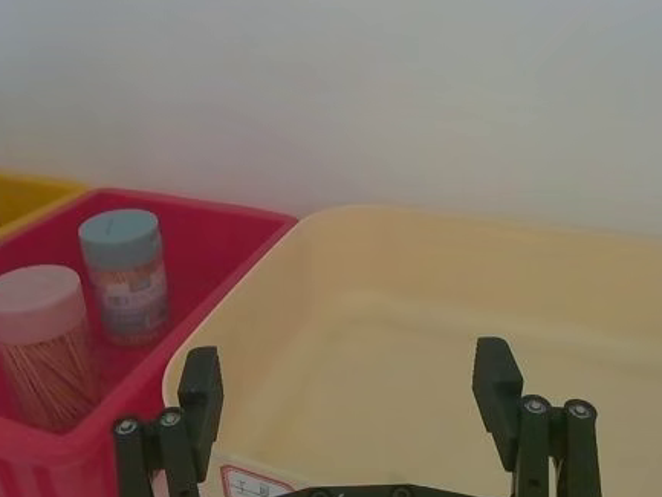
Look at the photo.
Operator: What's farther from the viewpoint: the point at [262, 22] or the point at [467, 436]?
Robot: point at [262, 22]
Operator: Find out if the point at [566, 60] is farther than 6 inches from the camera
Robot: Yes.
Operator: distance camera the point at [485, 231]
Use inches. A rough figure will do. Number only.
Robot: 15
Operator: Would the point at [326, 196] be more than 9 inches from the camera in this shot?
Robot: Yes.
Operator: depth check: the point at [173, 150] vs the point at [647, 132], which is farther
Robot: point at [173, 150]
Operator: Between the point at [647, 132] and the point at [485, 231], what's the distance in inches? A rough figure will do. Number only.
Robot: 4
